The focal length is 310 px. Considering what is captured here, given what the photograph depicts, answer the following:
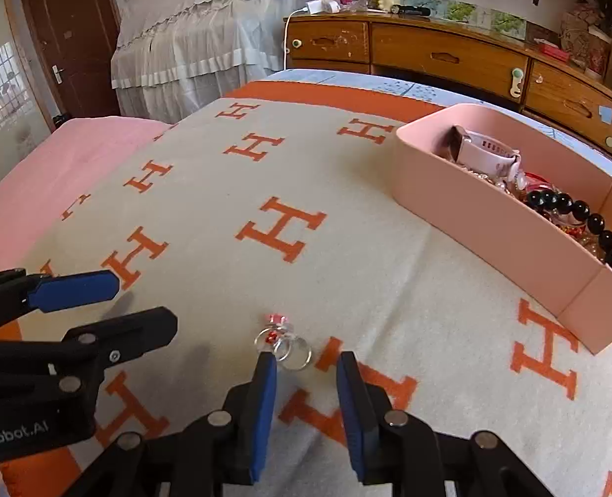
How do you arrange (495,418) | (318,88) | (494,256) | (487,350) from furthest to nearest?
(318,88)
(494,256)
(487,350)
(495,418)

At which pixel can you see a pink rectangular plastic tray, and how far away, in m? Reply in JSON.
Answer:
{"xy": [493, 217], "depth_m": 0.138}

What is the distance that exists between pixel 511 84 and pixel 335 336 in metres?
0.905

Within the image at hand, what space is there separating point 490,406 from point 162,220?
9.52 inches

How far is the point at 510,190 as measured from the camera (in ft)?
0.620

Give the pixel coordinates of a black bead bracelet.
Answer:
(577,217)

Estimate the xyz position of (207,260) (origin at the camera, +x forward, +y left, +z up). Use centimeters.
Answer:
(18.0, 6.1, -0.7)

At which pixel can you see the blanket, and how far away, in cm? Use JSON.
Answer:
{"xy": [353, 256], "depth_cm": 16.9}

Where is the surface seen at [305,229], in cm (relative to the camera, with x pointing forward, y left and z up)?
(18.8, 0.0, 1.2)

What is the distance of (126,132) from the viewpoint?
766mm

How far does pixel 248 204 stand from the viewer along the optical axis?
0.694 ft

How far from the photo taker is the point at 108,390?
0.125m

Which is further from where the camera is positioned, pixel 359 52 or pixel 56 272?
pixel 359 52

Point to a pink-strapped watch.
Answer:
(488, 152)

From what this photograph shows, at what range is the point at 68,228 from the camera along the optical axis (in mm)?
239

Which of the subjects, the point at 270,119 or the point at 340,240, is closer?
the point at 340,240

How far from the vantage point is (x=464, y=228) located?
159mm

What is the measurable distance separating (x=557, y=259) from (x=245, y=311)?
6.45 inches

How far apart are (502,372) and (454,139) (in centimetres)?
17.6

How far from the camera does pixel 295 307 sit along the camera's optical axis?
0.493 ft

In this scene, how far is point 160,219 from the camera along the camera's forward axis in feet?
0.711
